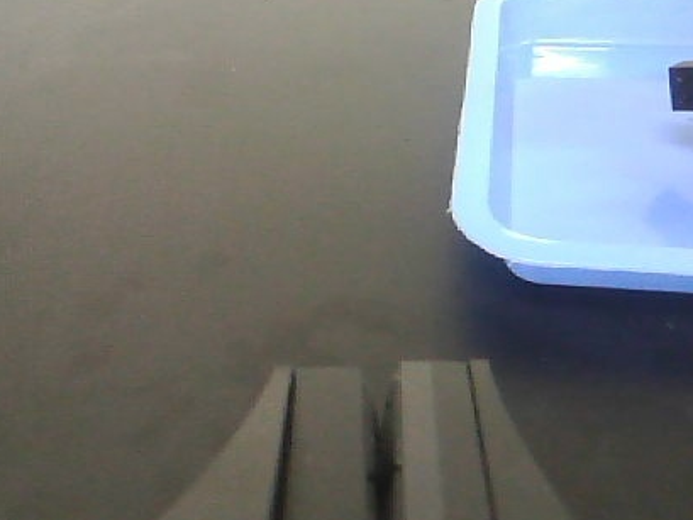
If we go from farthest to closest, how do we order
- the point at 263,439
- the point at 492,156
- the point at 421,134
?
the point at 421,134 → the point at 492,156 → the point at 263,439

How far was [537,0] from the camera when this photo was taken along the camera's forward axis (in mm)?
472

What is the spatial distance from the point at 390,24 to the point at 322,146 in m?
0.146

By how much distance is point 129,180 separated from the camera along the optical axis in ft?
1.325

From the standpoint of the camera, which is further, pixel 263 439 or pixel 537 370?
pixel 537 370

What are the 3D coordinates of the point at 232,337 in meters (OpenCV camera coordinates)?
(-0.042, 0.029, 0.317)

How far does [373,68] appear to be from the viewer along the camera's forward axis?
47.6 centimetres

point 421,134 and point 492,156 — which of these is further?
point 421,134

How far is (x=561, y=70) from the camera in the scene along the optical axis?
1.494 ft

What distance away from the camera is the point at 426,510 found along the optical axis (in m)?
0.087

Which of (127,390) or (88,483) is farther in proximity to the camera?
(127,390)

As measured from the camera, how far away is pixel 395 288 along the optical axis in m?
0.330

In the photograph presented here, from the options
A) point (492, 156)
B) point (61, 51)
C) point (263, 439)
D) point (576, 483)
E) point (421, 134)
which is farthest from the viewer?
point (61, 51)

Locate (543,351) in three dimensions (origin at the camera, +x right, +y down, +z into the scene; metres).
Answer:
(0.071, 0.033, 0.300)

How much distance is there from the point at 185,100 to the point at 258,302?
6.92 inches

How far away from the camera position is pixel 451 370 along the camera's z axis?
10.9 centimetres

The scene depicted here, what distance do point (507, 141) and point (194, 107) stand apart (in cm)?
17.2

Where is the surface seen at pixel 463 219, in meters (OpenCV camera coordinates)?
(0.044, -0.015, 0.314)

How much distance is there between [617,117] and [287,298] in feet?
0.656

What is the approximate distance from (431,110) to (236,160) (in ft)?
0.345

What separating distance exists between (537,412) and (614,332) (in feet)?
0.157

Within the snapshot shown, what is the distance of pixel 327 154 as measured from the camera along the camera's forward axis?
0.408 meters

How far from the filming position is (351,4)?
54.9 centimetres
